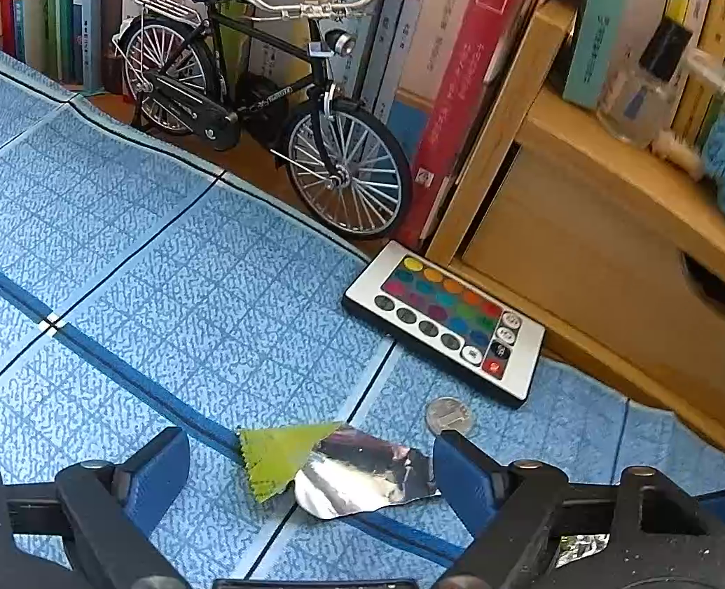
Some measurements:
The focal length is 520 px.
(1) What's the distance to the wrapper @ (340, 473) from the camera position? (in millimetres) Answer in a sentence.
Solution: The wrapper @ (340, 473) appears at a camera distance of 157 millimetres.
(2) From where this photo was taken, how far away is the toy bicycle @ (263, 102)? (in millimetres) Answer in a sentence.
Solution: The toy bicycle @ (263, 102) lies at roughly 222 millimetres from the camera.
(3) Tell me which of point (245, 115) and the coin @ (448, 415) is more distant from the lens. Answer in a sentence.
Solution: In terms of distance to the camera, between point (245, 115) and the coin @ (448, 415) the larger belongs to point (245, 115).
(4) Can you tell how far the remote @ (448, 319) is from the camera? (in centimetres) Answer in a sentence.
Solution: The z-distance from the camera to the remote @ (448, 319) is 21.6 centimetres.
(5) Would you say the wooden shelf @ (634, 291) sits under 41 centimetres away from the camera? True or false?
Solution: True.
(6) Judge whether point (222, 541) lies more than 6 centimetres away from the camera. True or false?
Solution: True.
